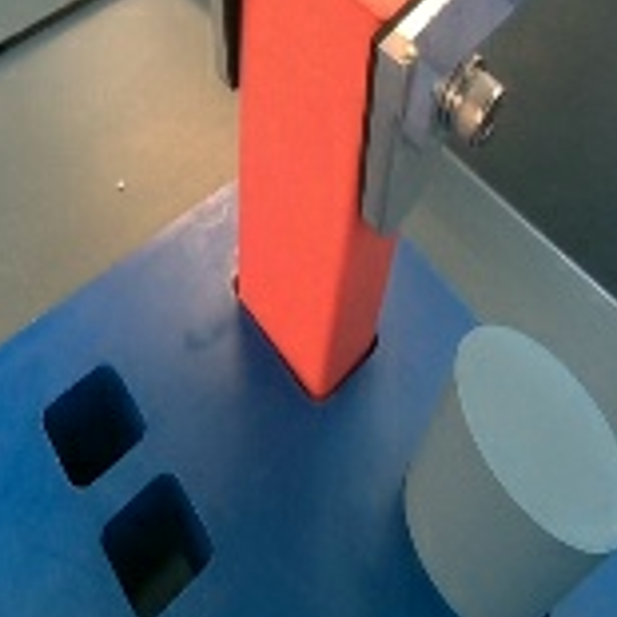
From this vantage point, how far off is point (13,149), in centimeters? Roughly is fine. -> 28 cm
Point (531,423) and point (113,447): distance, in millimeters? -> 131 mm
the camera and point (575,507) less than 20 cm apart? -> yes
